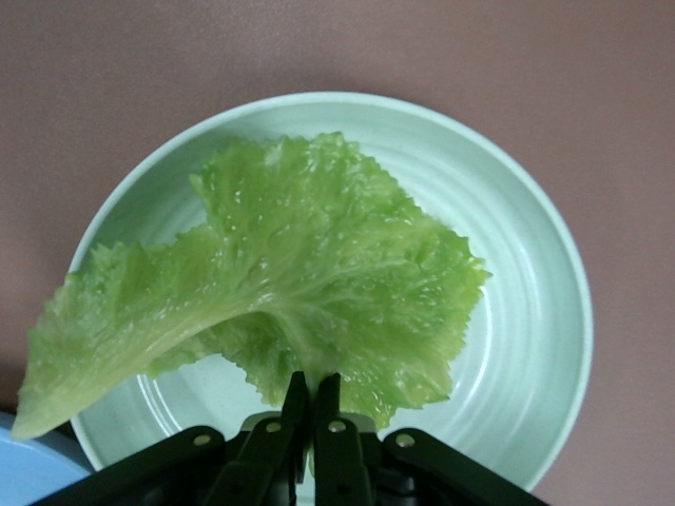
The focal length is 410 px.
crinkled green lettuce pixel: (306, 273)
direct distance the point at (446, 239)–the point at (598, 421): 13.0 cm
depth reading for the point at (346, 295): 14.2 cm
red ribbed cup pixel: not in this picture
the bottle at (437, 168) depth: can't see any bottle
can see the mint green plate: yes
